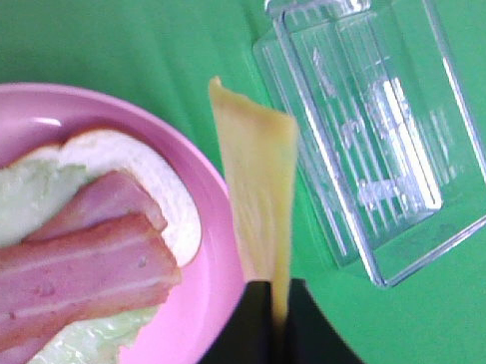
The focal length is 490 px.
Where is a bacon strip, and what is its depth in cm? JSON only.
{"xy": [28, 289], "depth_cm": 22.7}
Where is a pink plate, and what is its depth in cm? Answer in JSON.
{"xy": [1, 120], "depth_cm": 24.6}
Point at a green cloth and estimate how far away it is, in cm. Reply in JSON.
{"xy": [474, 337], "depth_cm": 42.3}
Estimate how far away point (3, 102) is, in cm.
23.9
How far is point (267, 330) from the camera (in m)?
0.094
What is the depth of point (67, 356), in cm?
23.7
